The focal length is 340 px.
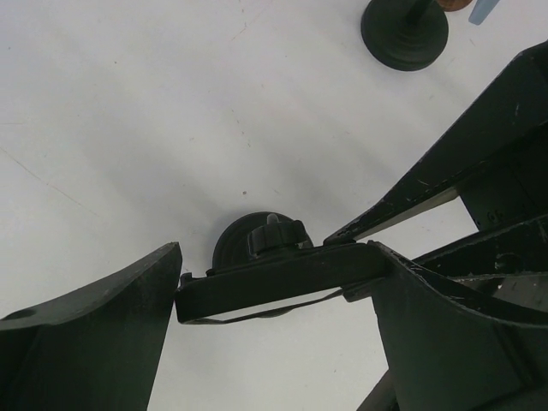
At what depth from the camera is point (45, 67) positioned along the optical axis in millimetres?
376

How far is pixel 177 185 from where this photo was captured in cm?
36.8

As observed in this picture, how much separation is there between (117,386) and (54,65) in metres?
0.420

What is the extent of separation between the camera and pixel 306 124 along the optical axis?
0.397 meters

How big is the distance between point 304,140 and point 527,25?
37.2 centimetres

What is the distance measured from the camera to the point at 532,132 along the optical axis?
10.6cm

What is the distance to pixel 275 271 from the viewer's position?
124mm

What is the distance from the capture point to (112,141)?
369mm

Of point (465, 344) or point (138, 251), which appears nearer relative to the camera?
point (465, 344)

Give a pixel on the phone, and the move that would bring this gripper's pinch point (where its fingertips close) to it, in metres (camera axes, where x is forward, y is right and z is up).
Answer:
[275, 285], offset (-0.027, 0.001, -0.009)

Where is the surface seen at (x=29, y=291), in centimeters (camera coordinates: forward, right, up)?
(33.3, -25.4, -8.0)

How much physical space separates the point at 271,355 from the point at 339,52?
14.63 inches

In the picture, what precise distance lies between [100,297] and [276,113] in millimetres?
338

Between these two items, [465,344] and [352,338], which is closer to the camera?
[465,344]

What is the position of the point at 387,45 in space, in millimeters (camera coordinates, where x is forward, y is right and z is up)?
(413, 138, 211)

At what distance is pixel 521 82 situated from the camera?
0.102 m

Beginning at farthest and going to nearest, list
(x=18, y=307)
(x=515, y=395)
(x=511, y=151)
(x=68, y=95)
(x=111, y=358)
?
1. (x=68, y=95)
2. (x=18, y=307)
3. (x=511, y=151)
4. (x=111, y=358)
5. (x=515, y=395)

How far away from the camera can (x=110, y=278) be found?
0.107 metres
